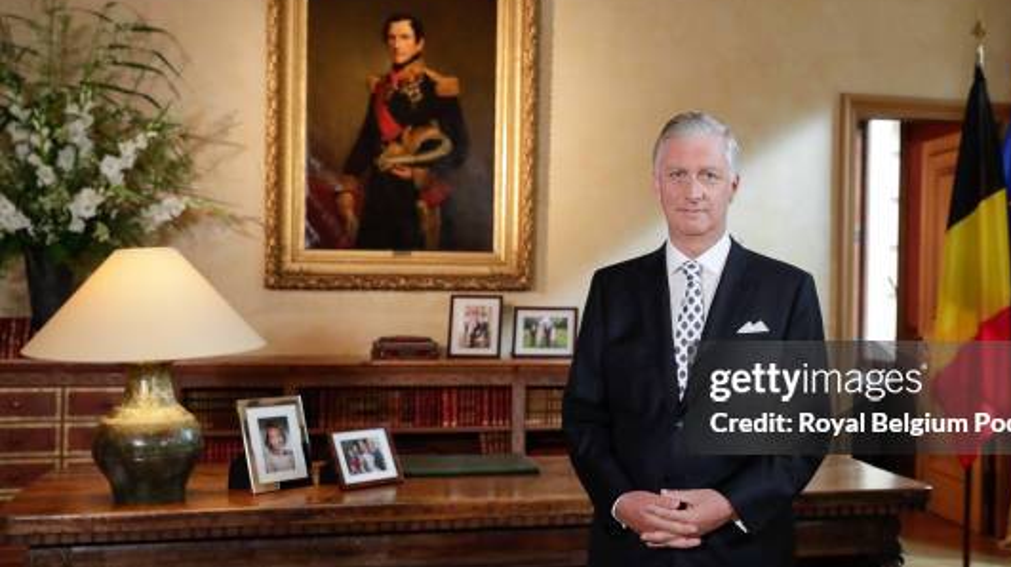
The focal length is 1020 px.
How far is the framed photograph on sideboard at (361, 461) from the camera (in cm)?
264.3
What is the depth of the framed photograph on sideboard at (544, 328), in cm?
505.5
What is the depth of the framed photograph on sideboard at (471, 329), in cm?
497.3
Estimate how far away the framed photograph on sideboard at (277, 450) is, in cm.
258.6
